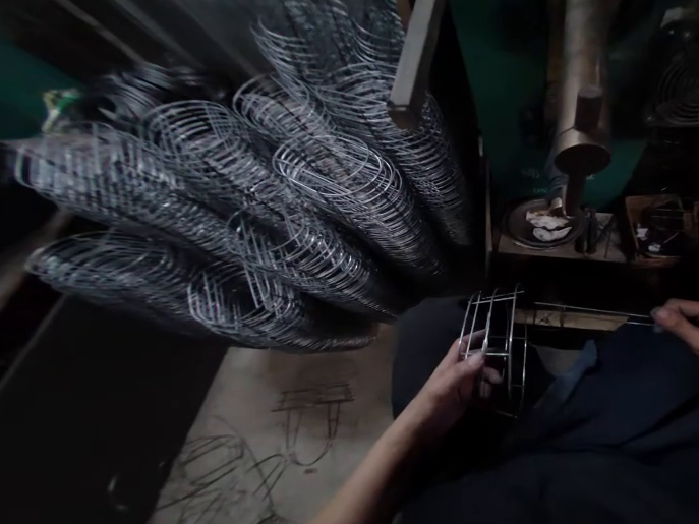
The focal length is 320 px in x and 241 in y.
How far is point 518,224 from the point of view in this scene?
0.730 m

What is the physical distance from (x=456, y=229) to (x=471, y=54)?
20.49 inches

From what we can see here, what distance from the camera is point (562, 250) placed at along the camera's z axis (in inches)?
28.43

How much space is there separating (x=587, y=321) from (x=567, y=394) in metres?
0.365

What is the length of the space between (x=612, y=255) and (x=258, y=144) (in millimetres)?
807

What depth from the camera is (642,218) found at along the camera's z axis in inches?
24.55

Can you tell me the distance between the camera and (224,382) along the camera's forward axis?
1.353 meters

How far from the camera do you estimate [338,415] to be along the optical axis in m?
1.065

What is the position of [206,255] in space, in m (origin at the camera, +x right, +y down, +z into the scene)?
(-0.285, -0.017, 0.933)

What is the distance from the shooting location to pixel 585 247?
0.682m

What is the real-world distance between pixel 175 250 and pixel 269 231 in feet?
0.601

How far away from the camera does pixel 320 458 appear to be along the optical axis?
1.015 m

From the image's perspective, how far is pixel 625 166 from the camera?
55.7 centimetres

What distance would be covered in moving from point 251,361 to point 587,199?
4.166ft

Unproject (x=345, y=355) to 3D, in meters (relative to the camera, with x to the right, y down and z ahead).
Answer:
(-0.011, 0.394, 1.119)

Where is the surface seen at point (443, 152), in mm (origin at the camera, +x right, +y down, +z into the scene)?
(167, -279, 608)

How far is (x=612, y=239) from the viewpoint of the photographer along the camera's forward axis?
0.657 meters
